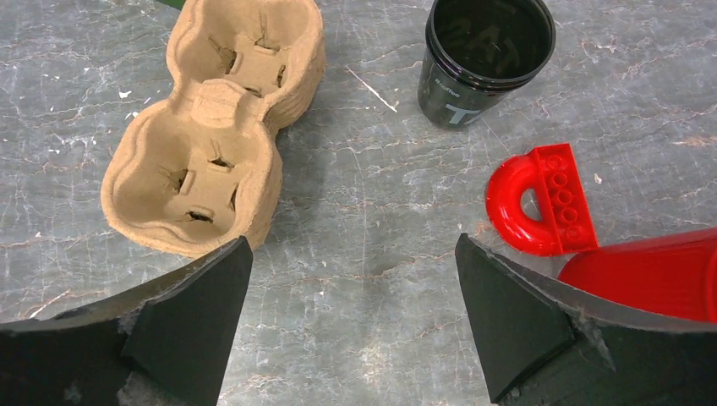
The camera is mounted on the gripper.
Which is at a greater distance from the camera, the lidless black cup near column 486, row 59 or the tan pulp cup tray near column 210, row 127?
The lidless black cup.
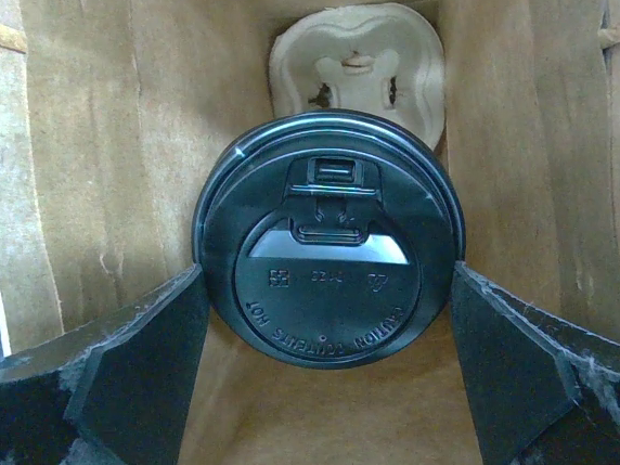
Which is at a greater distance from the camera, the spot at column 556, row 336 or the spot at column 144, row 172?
The spot at column 144, row 172.
